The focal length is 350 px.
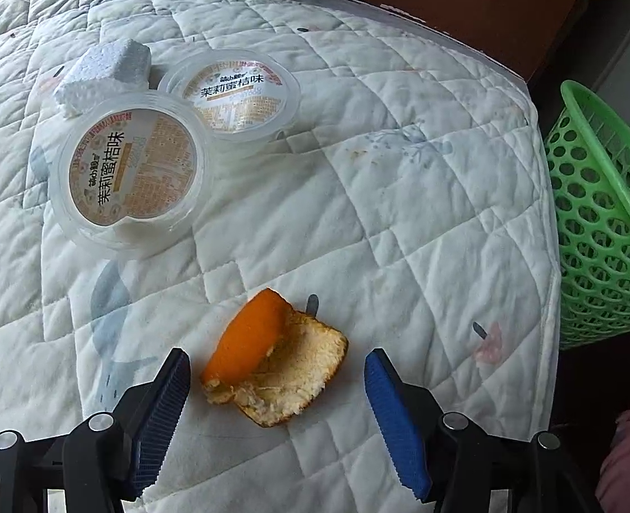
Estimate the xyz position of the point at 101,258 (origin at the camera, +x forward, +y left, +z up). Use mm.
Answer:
(133, 95, 0)

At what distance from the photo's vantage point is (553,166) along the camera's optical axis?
0.821 ft

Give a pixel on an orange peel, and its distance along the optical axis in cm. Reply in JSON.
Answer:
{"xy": [293, 369], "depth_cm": 11.4}

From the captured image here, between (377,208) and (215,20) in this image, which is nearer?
(377,208)

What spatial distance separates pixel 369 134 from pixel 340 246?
85 mm

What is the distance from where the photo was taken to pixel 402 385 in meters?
0.095

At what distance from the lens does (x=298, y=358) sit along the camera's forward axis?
4.56 inches

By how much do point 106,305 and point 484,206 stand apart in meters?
0.208

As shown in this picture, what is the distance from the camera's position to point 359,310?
0.475 ft

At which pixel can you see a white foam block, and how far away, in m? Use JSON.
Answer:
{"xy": [105, 74], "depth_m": 0.152}

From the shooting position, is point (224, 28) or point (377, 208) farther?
point (224, 28)

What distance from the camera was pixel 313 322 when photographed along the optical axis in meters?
0.124

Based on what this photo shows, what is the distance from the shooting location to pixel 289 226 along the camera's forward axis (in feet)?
0.519

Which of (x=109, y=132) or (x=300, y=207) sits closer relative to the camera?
(x=109, y=132)

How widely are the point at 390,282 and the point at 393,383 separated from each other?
0.213ft

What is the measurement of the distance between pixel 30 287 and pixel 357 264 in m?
0.153

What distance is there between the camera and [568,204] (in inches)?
9.10

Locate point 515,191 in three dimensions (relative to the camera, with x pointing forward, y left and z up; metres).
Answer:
(0.207, -0.140, 0.045)

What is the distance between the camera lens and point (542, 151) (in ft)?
0.814
